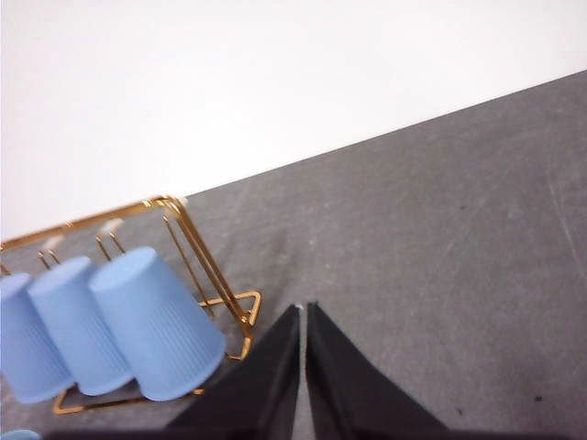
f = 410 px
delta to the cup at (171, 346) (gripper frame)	left by 10.5 centimeters / down by 14.5 centimeters / forward by 17.2 centimeters
